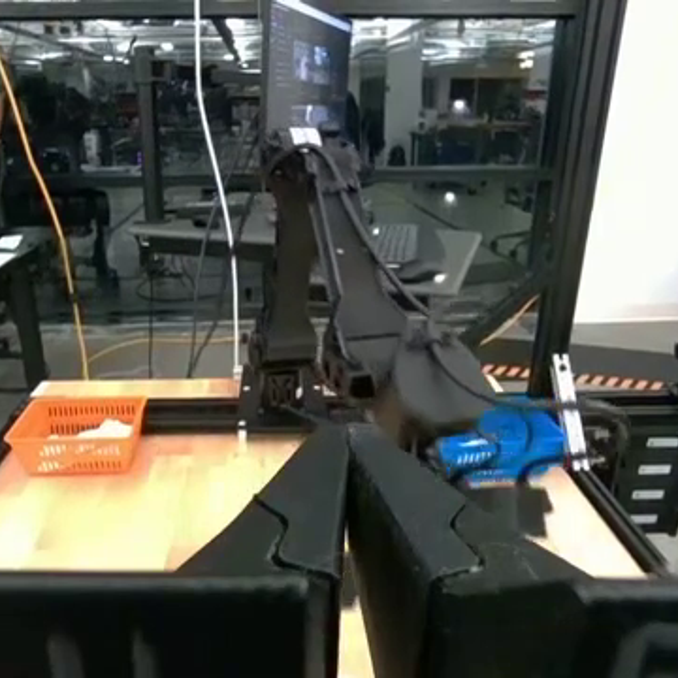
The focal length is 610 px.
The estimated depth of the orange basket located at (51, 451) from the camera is 75 centimeters.
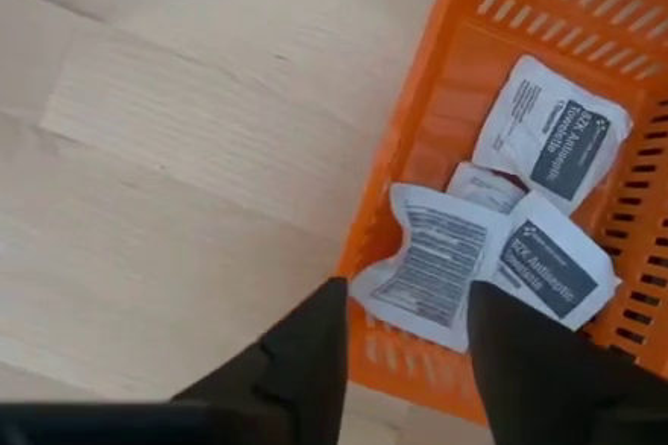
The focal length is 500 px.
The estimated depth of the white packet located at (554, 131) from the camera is 20 centimeters.
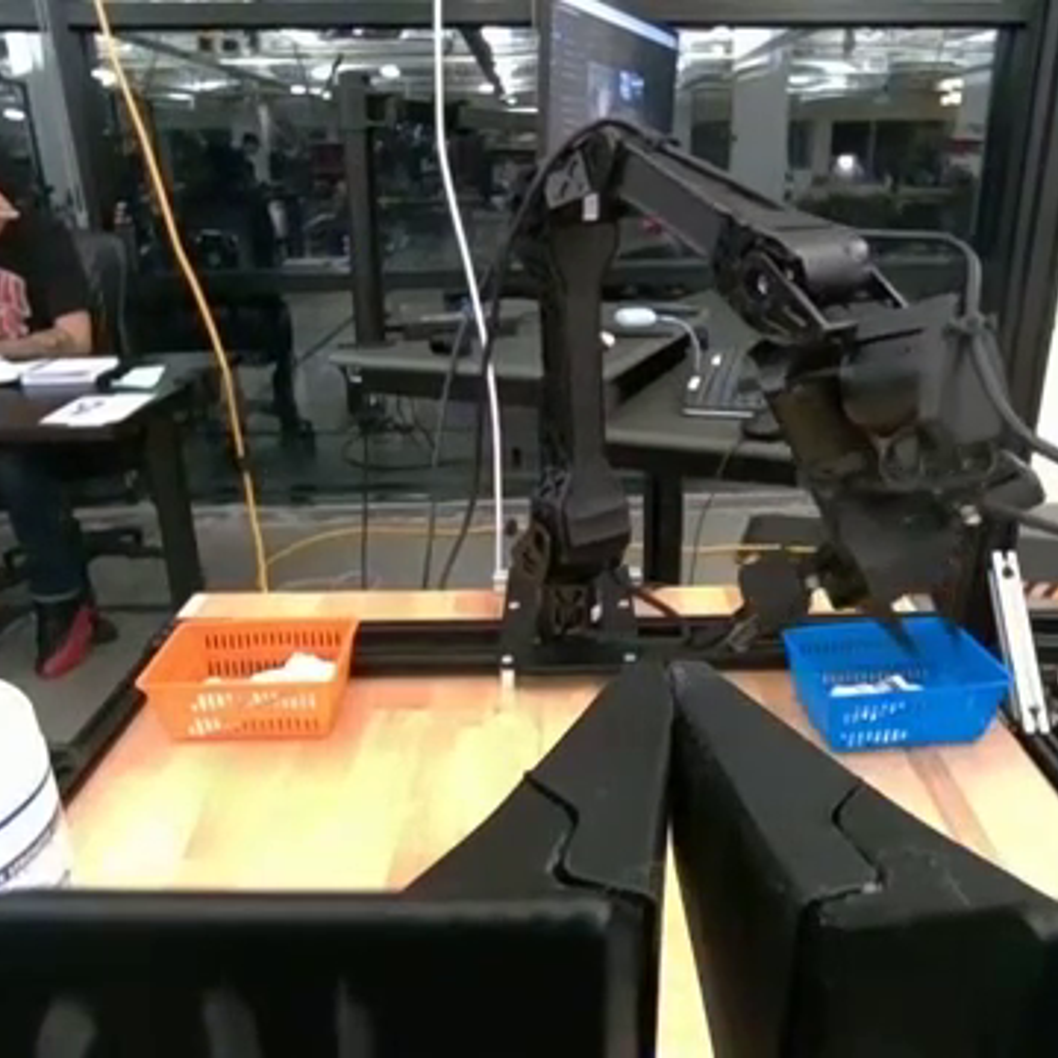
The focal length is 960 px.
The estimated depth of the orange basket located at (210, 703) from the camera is 75 centimeters.
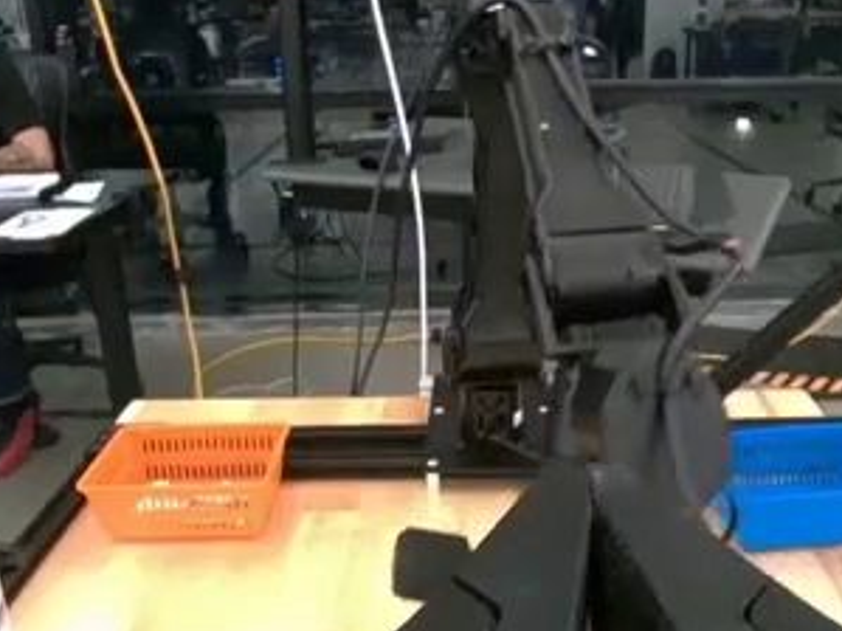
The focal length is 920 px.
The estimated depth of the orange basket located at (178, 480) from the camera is 81 centimeters.
